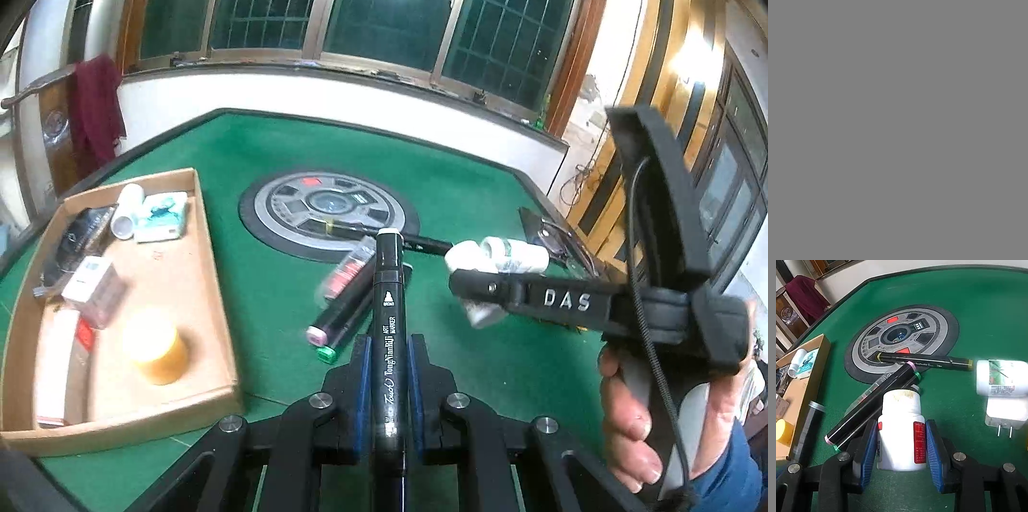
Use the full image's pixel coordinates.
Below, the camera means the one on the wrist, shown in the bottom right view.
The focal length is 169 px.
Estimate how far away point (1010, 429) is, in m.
0.135
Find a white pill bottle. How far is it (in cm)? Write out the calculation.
Position in the image: (901, 422)
Endpoints: (878, 430), (925, 430)
Apparent size = 925 - 878 = 47 px
Physical size ≈ 3.1 cm
Depth = focal length · physical size / apparent size = 169 · 3.1 / 47 = 11.1 cm
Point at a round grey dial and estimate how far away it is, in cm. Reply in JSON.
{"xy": [901, 335], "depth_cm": 30.2}
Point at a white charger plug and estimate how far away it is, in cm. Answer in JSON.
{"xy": [1008, 413], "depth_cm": 13.1}
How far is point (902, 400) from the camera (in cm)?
11.5
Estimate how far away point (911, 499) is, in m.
0.135
